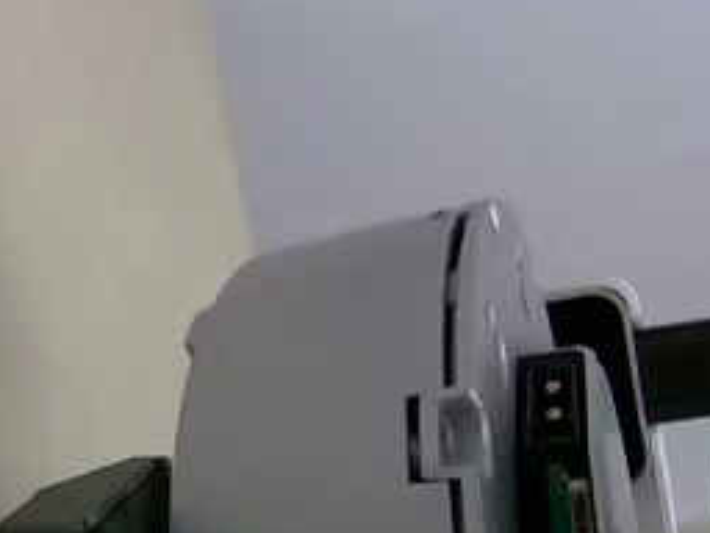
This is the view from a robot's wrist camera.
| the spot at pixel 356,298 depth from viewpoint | 0.103 meters |
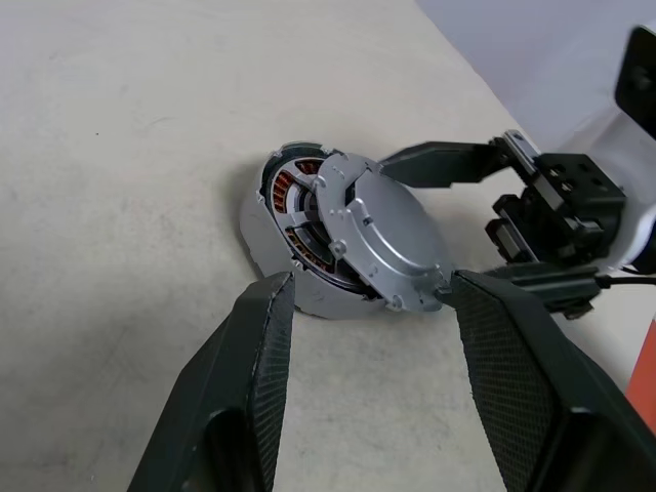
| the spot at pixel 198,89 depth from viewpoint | 0.229 meters |
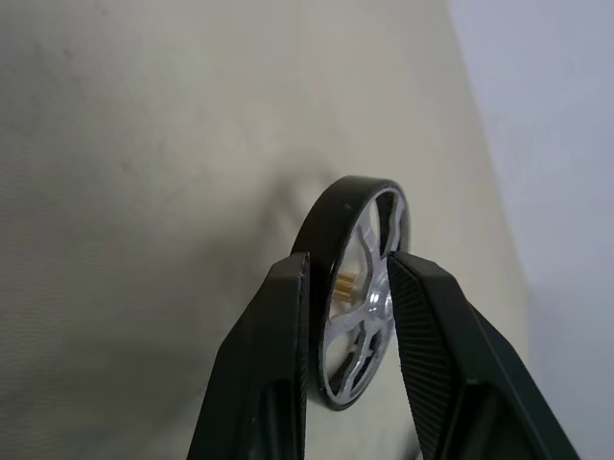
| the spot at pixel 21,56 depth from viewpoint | 0.074 meters |
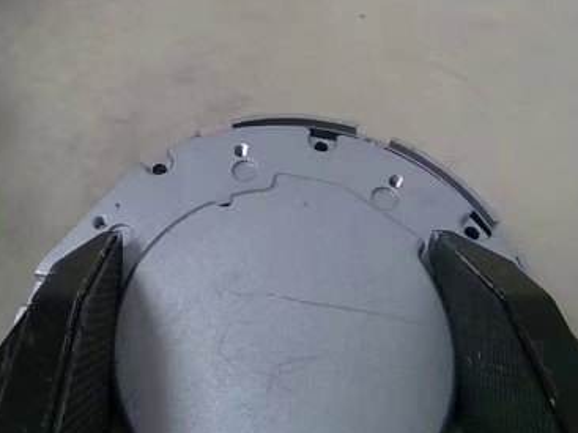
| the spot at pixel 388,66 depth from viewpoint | 0.178 meters |
